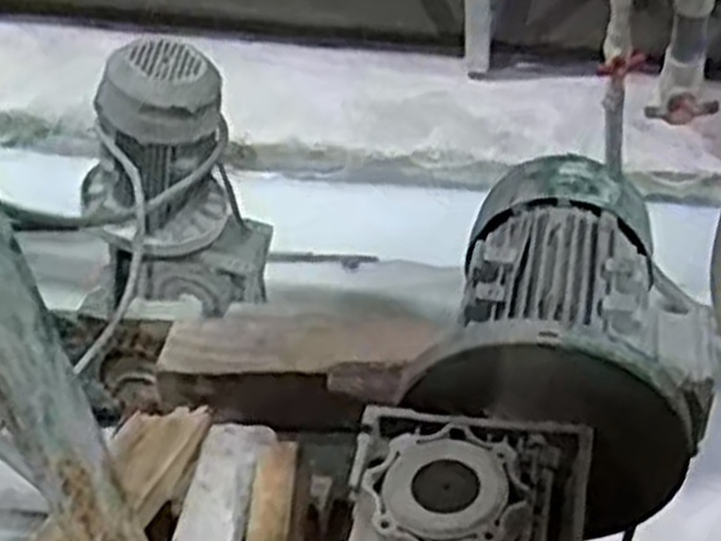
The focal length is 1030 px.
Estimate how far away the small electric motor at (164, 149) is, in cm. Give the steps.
Endpoints: (173, 38), (173, 304)
Physical size ≈ 36.1 cm
Apparent size = 304 - 38 = 266 px
Depth = focal length * physical size / apparent size = 1030 * 36.1 / 266 = 139.8 cm
